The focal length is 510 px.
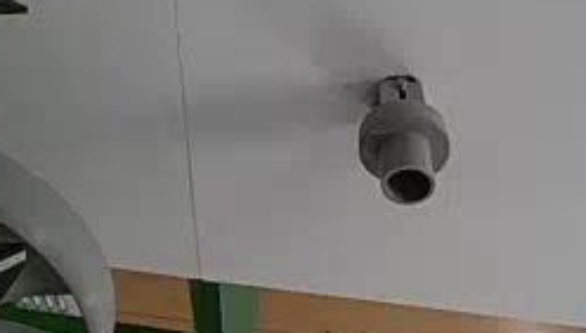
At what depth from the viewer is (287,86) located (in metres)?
0.46

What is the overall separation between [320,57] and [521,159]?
0.710 ft

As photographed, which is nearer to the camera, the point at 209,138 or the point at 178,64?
the point at 178,64

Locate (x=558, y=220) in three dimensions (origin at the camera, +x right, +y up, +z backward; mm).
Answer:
(268, -54, -552)

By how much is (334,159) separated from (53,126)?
29.7 cm

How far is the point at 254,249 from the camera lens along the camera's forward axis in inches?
24.29

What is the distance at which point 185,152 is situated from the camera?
20.70 inches

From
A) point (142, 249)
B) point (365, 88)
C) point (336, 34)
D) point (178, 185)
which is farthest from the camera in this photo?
point (142, 249)

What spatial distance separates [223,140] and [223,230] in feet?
0.44

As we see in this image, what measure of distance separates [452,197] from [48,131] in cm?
42.8

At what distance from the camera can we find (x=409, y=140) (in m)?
0.37

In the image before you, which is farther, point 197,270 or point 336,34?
point 197,270

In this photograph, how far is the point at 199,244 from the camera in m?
0.62

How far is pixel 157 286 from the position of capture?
50.89 inches

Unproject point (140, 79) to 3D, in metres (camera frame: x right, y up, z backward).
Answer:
(-0.145, 0.083, -0.469)

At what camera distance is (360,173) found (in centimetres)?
52.6

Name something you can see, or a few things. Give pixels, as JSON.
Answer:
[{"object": "gray spoked wheel", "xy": [43, 194]}]

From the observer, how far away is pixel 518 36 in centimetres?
41.7
